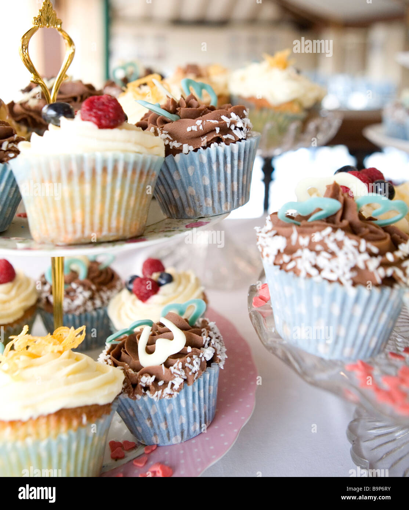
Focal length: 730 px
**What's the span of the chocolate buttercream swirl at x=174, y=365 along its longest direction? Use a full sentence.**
Taking its longest dimension, the chocolate buttercream swirl at x=174, y=365 measures about 6.4 centimetres.

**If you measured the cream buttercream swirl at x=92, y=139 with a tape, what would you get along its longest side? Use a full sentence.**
In the real world, the longest dimension of the cream buttercream swirl at x=92, y=139 is about 7.2 centimetres.

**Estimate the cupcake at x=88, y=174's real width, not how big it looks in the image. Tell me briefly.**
Measured across, the cupcake at x=88, y=174 comes to 7.1 centimetres.

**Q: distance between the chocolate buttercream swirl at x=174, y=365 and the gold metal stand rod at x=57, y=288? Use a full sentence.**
Taking depth into account, the chocolate buttercream swirl at x=174, y=365 and the gold metal stand rod at x=57, y=288 are 9.0 centimetres apart.

